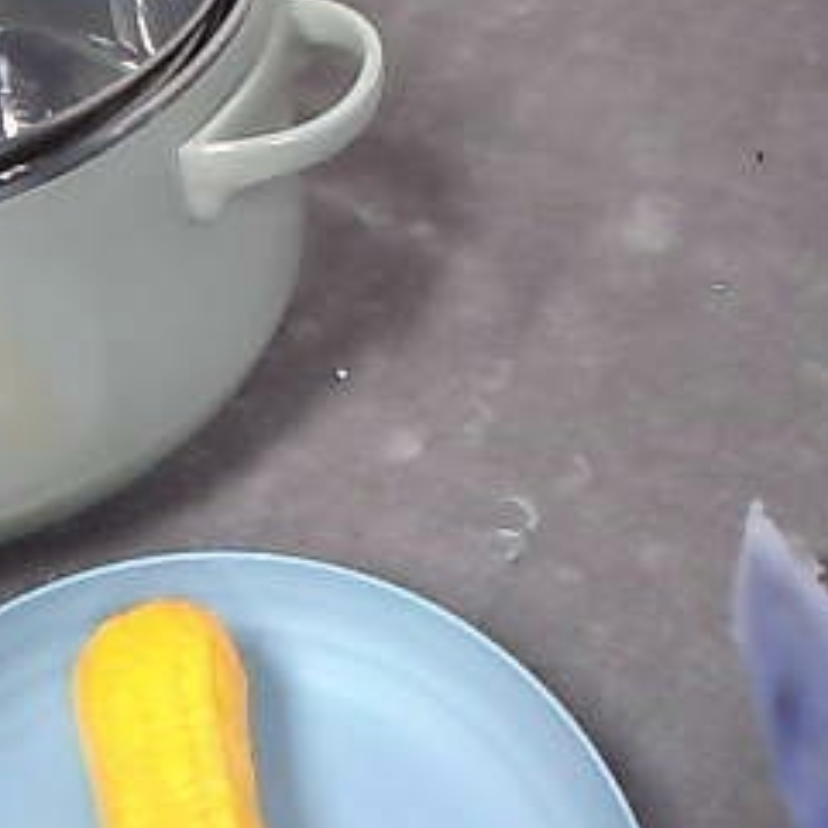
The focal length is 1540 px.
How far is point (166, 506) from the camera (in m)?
0.448
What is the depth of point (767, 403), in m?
0.456
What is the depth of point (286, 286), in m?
0.454
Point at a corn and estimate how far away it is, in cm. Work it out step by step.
Location: (163, 688)
Opposite edges: (102, 818), (254, 790)
Apparent size = √((254 - 102)² + (818 - 790)²) = 155 px
Actual size ≈ 3.4 cm
Depth = focal length × actual size / apparent size = 1540 × 3.4 / 155 = 33.8 cm
